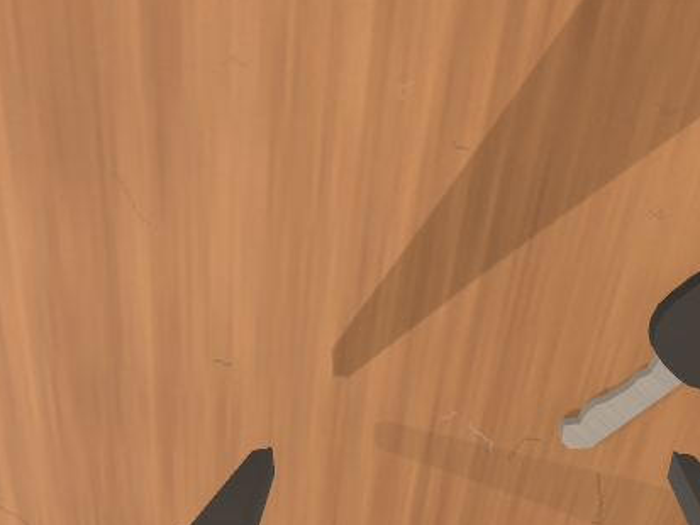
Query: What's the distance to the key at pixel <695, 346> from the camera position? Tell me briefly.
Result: The key at pixel <695, 346> sits about 10.9 cm away.
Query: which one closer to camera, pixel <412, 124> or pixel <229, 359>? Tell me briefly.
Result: It looks like pixel <412, 124> is nearer.
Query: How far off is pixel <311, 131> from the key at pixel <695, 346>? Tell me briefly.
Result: About 8.0 cm apart.
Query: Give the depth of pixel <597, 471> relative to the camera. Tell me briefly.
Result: Close to 12.8 cm.
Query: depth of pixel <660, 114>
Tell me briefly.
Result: 9.3 cm, roughly.
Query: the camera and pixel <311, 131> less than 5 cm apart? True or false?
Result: False
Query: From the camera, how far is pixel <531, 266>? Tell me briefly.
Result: I'd estimate 10.8 cm.
